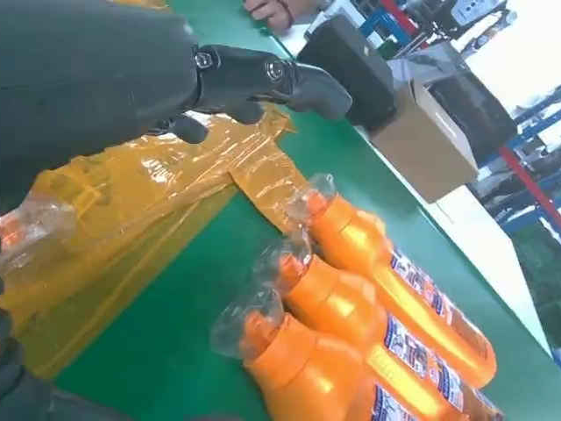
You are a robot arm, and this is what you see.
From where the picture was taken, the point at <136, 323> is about 24.2 cm away.
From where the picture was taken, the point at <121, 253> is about 26.1 cm away.
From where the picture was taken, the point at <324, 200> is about 39.1 cm away.
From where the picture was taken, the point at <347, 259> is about 38.1 cm away.
